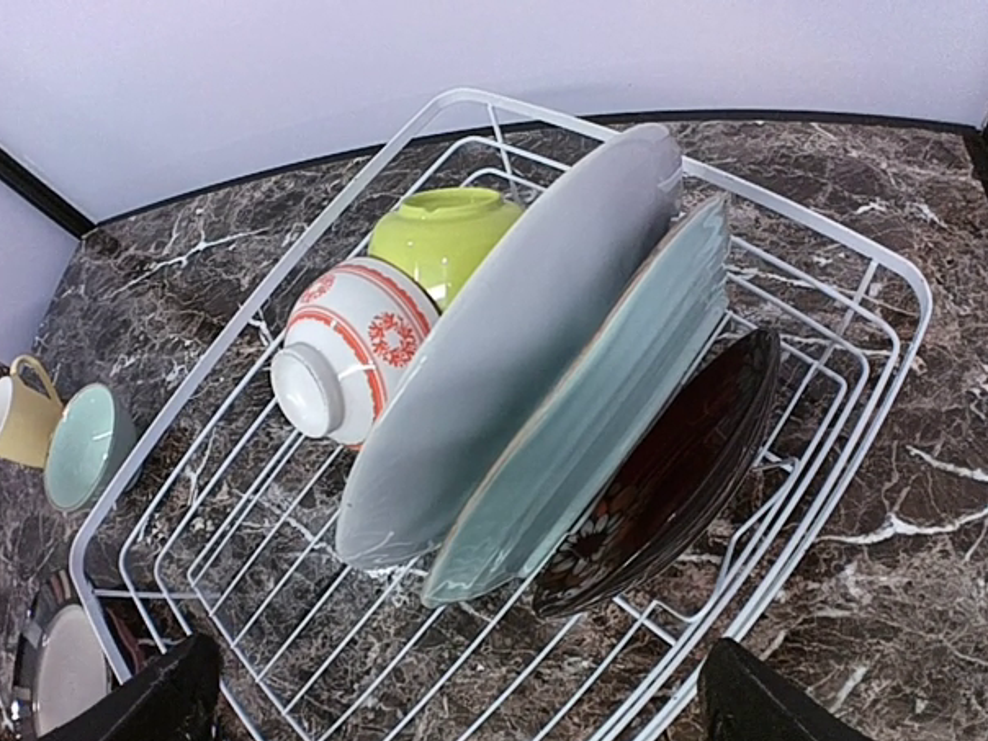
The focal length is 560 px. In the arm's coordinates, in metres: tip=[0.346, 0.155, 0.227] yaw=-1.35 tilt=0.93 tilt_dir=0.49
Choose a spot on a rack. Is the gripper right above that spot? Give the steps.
Rack: at (352, 686)
Spot straight below the gripper: (598, 649)
Error right in the image ≈ -0.153 m
Error up in the image ≈ -0.024 m
Image right, in the arm's axes = (cos(yaw), sin(yaw)) = (cos(-1.35), sin(-1.35)) = (0.219, -0.976)
Image up, in the arm's axes = (-sin(yaw), cos(yaw)) = (0.976, 0.219)
Move = error right × image right + error up × image up = -0.153 × (0.219, -0.976) + (-0.024) × (0.976, 0.219) = (-0.057, 0.144) m
New position = tip + move = (0.346, 0.155) + (-0.057, 0.144) = (0.289, 0.299) m
Length of the move = √((-0.057)² + 0.144²) = 0.155 m
Lined up (within 0.02 m)? 0.155 ≥ 0.02, so no
